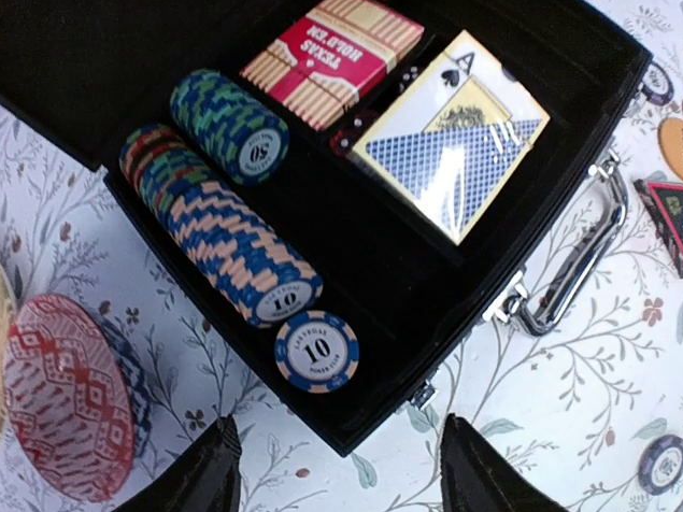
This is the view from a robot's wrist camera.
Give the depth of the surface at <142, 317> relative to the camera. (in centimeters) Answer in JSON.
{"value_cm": 20.3}
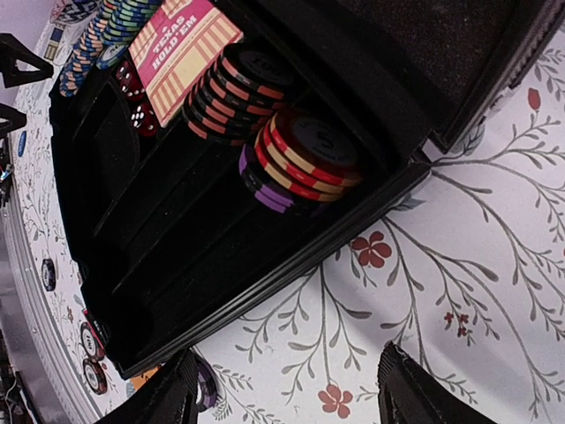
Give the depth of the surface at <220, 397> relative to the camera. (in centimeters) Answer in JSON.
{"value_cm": 15.4}
